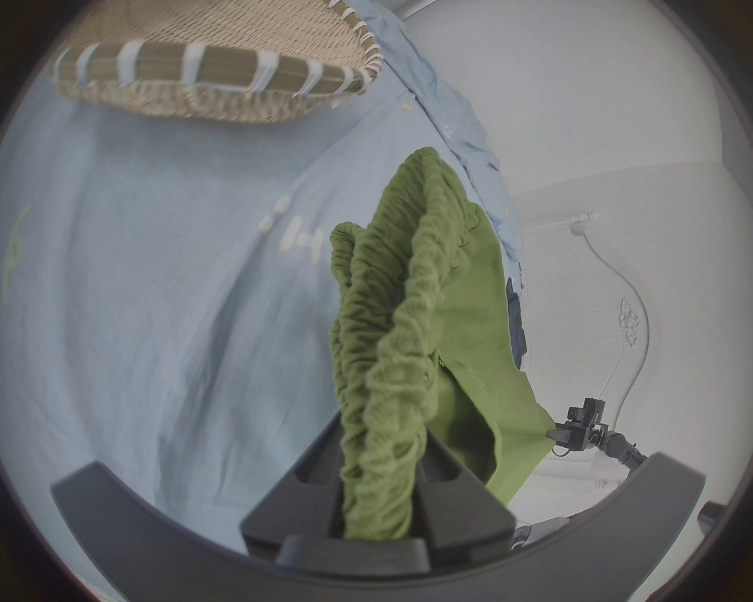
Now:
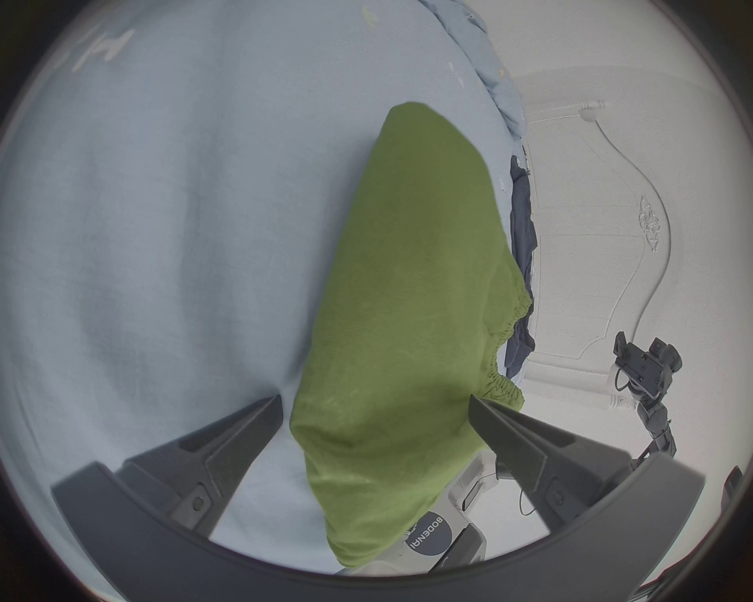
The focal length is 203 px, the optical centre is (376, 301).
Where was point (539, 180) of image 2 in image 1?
[530, 291]
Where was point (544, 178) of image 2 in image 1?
[535, 289]
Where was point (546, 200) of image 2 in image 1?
[536, 310]
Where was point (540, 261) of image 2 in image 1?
[528, 365]
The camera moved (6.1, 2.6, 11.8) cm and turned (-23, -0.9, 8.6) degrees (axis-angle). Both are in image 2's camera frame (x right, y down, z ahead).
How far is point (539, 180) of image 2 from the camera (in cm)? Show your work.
Match in image 1: (530, 291)
Lens distortion: too large to triangulate
Estimated depth ≈ 69.8 cm
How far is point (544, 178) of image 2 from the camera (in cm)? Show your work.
Match in image 1: (535, 289)
Lens distortion: too large to triangulate
Estimated depth ≈ 68.0 cm
